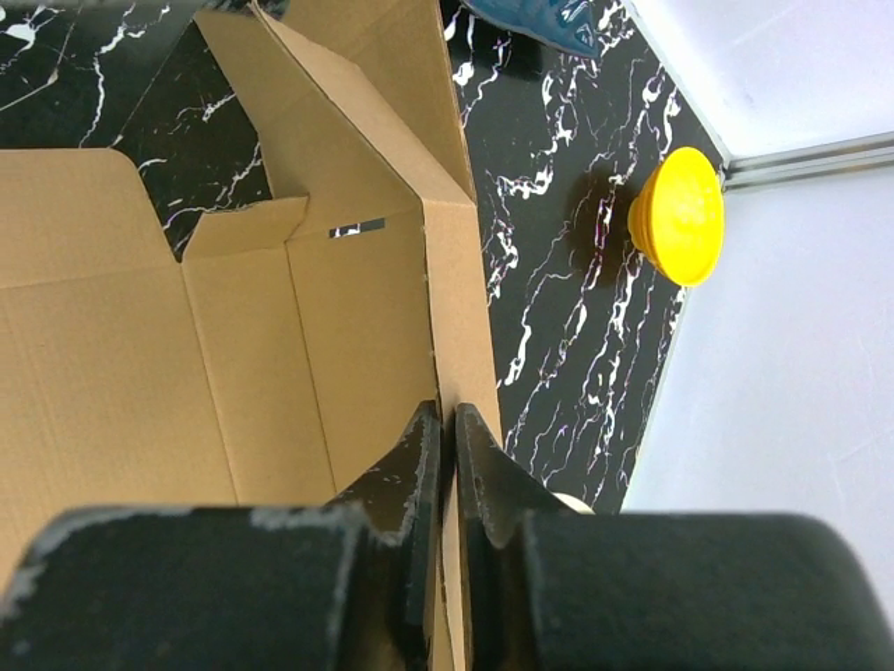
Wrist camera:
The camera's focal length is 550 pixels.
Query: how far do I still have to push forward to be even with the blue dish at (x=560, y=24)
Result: 37.8 cm.
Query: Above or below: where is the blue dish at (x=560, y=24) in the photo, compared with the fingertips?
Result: Above.
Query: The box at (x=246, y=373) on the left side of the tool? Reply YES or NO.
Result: YES.
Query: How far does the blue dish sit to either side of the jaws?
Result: 8.7 cm to the right.
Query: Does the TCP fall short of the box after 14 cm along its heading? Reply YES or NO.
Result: NO.
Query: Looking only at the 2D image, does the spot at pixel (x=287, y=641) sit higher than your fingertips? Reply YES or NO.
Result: NO.
